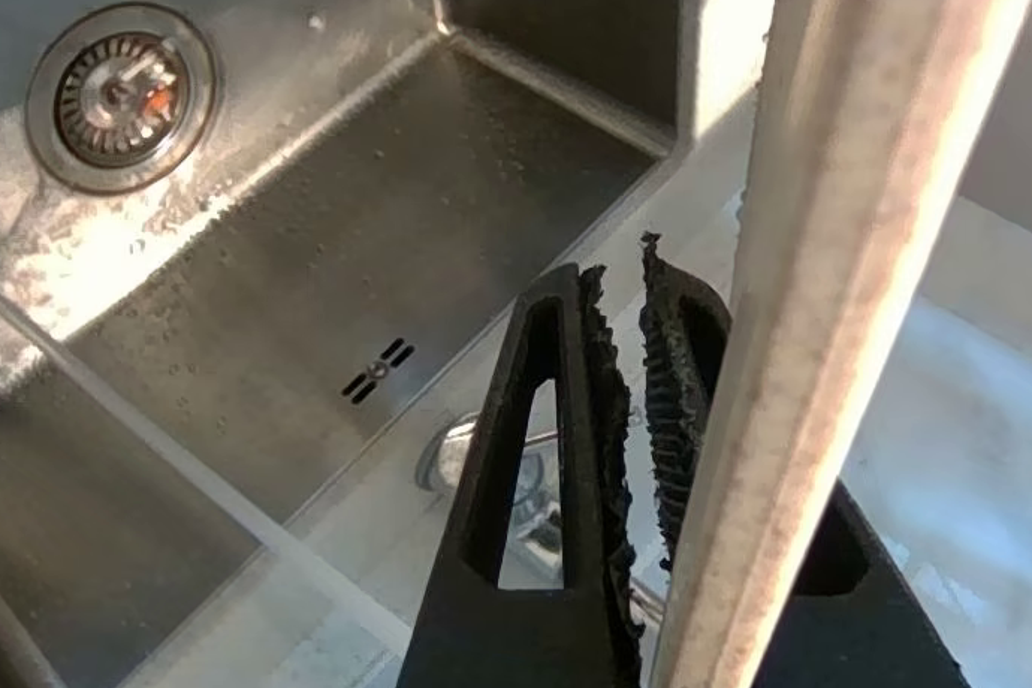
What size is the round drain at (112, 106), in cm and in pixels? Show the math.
True span ≈ 11.5 cm
Opposite edges: (49, 170), (192, 27)
Span in pixels = √((192 − 49)² + (170 − 27)²) = 202 px
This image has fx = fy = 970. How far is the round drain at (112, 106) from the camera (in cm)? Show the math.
Distance = focal length × true span ÷ span in pixels = 970 × 11.5 ÷ 202 = 55.2 cm
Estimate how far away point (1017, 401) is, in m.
0.643
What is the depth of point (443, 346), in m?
0.587
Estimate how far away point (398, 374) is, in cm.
57.8
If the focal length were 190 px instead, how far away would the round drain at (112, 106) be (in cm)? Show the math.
Distance = focal length × true span ÷ span in pixels = 190 × 11.5 ÷ 202 = 10.8 cm
